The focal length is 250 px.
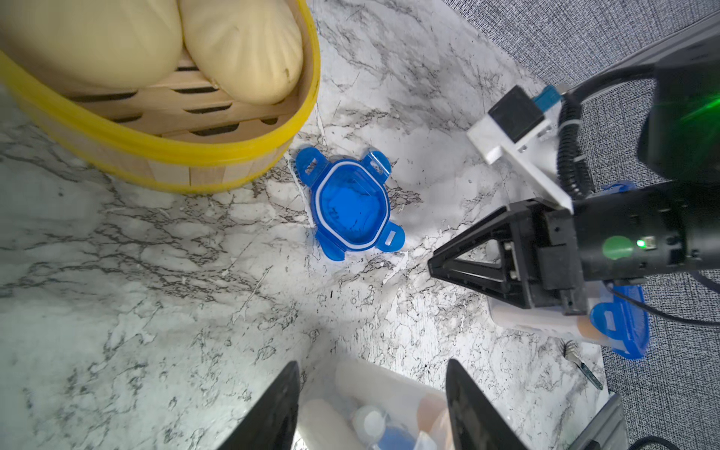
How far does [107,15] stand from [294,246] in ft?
0.498

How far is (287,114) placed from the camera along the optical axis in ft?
0.609

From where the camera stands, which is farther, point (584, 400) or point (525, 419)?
point (584, 400)

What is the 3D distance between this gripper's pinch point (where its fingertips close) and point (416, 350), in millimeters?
193

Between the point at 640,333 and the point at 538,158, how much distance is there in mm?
230

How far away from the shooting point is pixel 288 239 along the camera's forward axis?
206mm

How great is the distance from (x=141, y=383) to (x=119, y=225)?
0.287 ft

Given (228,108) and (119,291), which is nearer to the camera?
(119,291)

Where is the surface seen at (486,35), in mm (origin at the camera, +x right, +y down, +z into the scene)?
(216, -331, 459)

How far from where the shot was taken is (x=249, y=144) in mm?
140

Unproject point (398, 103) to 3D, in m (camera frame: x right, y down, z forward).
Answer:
(0.037, -0.140, 0.300)

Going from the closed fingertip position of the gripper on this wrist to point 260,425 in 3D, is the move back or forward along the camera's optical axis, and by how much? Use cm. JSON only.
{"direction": "back", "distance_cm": 3.1}

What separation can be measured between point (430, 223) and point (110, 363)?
28.6 cm

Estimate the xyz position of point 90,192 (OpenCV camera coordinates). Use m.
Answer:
(-0.159, -0.020, 0.144)

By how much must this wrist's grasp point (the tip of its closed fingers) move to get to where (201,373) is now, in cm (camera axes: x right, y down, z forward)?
(-10.8, 3.7, 6.7)

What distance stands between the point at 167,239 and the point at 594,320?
0.375 m

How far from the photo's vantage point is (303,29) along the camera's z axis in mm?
175

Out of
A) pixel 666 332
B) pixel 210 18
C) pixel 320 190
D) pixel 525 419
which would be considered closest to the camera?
pixel 210 18

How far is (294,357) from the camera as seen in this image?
0.645 ft

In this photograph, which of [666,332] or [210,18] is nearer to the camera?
[210,18]

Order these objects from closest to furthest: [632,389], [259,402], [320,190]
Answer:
[259,402] → [320,190] → [632,389]

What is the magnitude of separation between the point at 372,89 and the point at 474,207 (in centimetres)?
20.7

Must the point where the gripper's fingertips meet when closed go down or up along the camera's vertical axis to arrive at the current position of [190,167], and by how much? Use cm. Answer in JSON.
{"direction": "up", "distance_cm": 8.1}

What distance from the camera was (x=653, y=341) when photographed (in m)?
0.564

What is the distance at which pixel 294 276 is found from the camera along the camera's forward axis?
0.205 m

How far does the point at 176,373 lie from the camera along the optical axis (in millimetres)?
156

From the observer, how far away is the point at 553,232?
15.4cm
